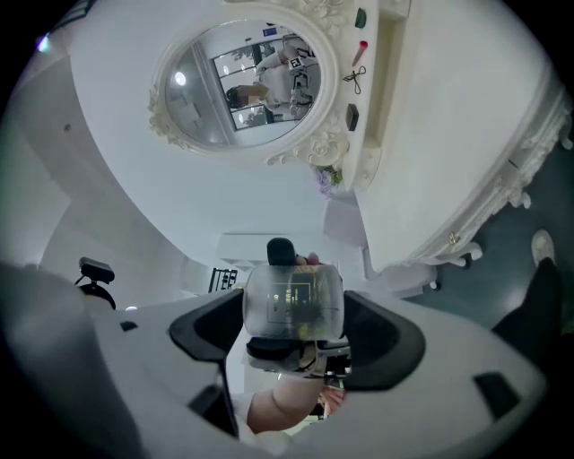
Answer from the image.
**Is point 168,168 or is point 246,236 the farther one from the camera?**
point 246,236

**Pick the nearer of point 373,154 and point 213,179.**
point 373,154

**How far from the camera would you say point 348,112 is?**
319 mm

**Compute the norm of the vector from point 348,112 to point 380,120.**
111 mm

